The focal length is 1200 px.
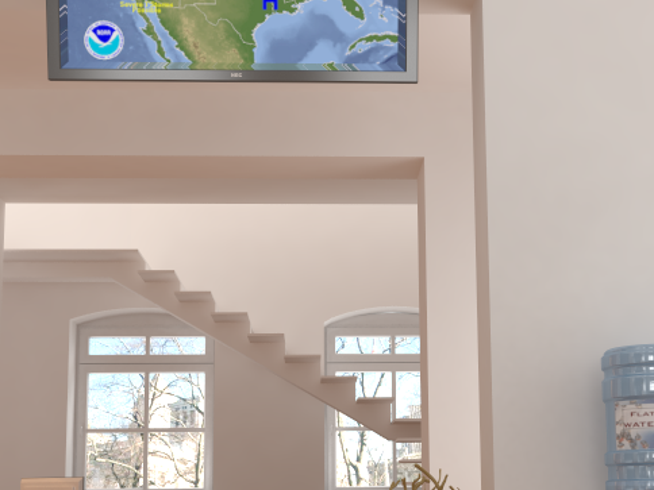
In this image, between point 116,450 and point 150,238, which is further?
point 116,450

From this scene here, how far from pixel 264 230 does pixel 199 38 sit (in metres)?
6.54

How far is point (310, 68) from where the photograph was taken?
15.1 ft

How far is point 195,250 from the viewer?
1104cm

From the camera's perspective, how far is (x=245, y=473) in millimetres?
10618

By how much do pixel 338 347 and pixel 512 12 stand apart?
852cm

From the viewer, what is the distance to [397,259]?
1104 cm

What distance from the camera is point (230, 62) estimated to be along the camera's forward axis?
4583mm

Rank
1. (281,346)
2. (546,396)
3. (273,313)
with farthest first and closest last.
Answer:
(273,313)
(281,346)
(546,396)

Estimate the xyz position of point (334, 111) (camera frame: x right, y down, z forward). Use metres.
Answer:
(0.05, -0.79, 7.20)

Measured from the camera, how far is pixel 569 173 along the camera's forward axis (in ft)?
15.0

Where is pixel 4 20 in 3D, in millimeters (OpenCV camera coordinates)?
(-1626, -1128, 6208)

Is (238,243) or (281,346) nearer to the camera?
(281,346)

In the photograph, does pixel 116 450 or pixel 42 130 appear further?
pixel 116 450

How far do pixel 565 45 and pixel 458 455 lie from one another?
2.87m

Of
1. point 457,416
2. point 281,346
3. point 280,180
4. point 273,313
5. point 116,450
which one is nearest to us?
point 457,416

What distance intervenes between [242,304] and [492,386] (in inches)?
263

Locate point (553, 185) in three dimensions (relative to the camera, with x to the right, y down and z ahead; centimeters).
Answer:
(87, -23, 458)

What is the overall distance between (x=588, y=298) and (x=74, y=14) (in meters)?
2.20

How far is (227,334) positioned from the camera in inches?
402

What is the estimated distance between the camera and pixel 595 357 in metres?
4.44

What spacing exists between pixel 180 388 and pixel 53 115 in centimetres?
614

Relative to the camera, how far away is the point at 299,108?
283 inches
